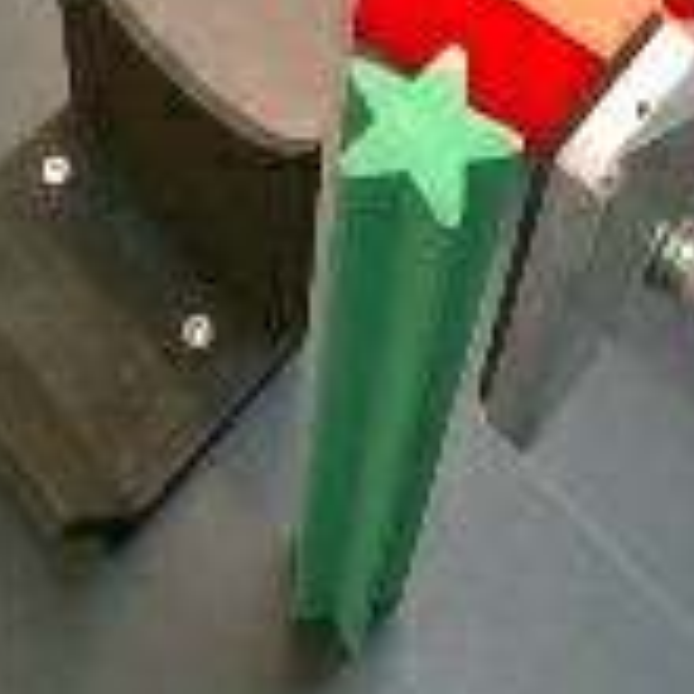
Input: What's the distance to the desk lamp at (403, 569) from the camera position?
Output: desk lamp not found
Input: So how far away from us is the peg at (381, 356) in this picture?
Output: 21.5 centimeters
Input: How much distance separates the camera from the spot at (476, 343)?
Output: 34.6 centimeters
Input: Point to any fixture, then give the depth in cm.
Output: (97, 261), 33.9 centimeters
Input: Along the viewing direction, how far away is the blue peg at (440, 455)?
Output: blue peg not found
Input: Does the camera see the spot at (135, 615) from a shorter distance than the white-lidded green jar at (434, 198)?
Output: not in view
